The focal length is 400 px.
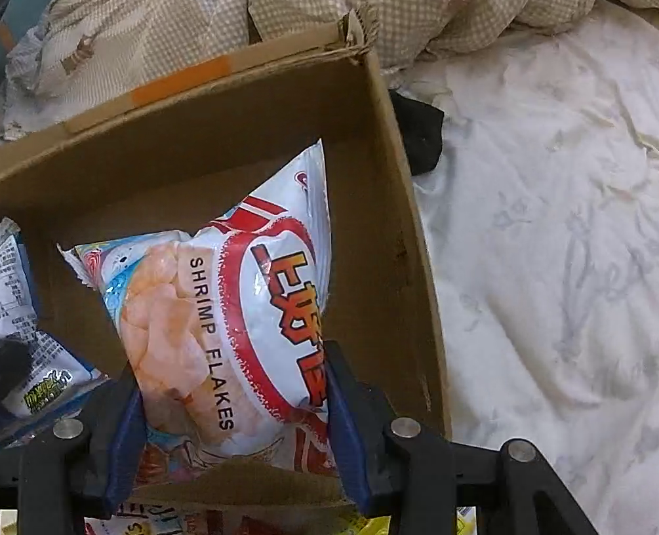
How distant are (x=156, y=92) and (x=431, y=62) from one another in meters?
0.26

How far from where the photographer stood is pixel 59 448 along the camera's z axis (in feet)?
0.20

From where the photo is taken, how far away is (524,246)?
0.25 metres

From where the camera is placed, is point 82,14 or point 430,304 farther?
point 82,14

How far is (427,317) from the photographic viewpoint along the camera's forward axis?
0.503 feet

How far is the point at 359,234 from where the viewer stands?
24.9 cm

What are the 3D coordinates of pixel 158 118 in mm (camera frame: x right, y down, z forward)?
(-77, -69, 165)

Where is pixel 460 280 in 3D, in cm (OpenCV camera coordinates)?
(8.8, 0.9, 25.9)

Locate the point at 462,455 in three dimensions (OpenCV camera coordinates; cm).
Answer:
(3.2, 4.1, 8.0)

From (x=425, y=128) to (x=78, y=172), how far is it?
252 mm

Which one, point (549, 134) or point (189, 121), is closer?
point (189, 121)

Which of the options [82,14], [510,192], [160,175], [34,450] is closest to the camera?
[34,450]

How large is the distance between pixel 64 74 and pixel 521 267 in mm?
639

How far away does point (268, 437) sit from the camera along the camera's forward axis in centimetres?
9.9

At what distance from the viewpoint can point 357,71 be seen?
161 millimetres

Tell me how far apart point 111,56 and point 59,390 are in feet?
1.56

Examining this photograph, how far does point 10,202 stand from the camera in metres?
0.20

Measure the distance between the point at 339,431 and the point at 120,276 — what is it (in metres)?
0.07

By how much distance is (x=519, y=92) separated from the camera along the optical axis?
1.017 feet

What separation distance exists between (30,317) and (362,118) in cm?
20.3

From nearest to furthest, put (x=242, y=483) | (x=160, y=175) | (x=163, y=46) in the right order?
1. (x=242, y=483)
2. (x=160, y=175)
3. (x=163, y=46)

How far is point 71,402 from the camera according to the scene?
0.16 m

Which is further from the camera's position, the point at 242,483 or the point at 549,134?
the point at 549,134
